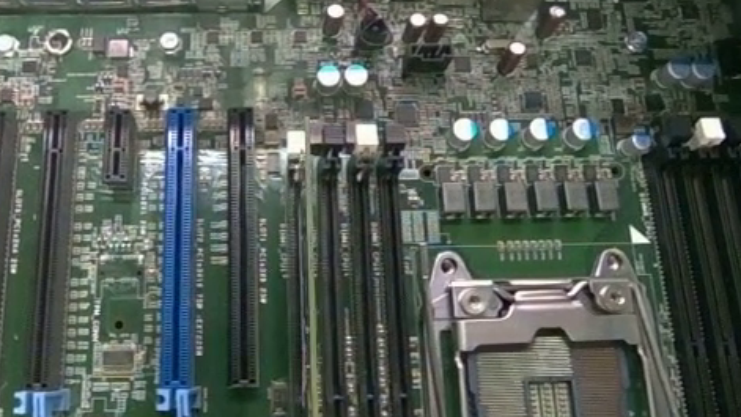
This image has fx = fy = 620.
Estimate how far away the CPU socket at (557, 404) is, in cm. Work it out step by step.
Real size ~ 7.8 cm
Edge pixels: (426, 407), (678, 402)
Apparent size = sqrt((678 - 426)**2 + (407 - 402)**2) = 252 px
Distance from the camera = focal length * real size / apparent size = 620 * 7.8 / 252 = 19.2 cm
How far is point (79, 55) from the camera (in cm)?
22.2
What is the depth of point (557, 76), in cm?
22.4
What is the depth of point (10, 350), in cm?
19.4
